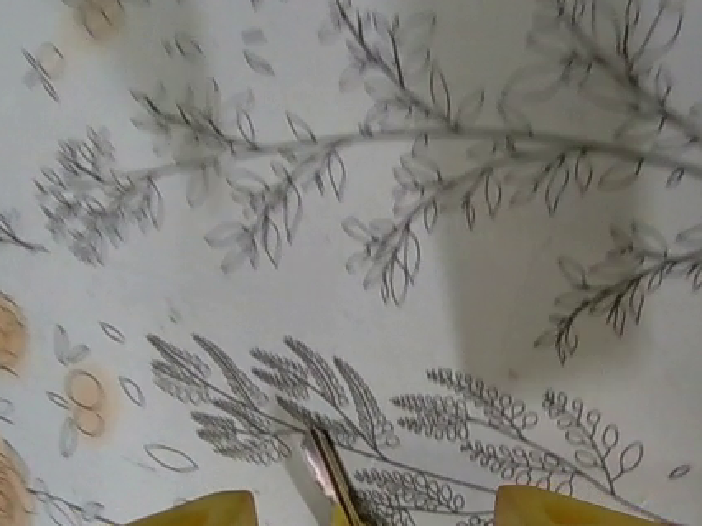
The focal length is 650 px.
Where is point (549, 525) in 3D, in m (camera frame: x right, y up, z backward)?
(0.024, -0.031, -0.075)

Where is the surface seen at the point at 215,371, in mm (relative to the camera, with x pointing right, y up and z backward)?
(-25, -20, -118)

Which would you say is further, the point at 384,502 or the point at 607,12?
the point at 384,502

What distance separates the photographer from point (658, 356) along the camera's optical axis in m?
0.090

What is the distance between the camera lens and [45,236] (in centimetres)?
12.9

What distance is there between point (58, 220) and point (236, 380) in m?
0.048

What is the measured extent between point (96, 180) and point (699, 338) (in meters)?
0.106

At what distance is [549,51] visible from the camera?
0.091 m

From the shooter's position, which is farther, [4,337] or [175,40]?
[4,337]

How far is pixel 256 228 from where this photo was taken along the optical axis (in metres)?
0.111

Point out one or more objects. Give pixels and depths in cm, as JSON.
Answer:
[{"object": "table", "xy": [628, 127], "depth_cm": 8.8}, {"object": "key", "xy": [340, 513], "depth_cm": 11.0}]

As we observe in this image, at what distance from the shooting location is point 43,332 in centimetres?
13.2

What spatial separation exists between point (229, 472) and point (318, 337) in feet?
0.108

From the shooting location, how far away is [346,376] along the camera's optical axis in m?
0.109

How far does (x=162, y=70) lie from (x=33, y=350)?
64mm

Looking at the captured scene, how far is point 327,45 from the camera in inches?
4.06

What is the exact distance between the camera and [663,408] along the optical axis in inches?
3.58

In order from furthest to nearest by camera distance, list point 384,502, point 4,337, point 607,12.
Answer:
point 4,337
point 384,502
point 607,12
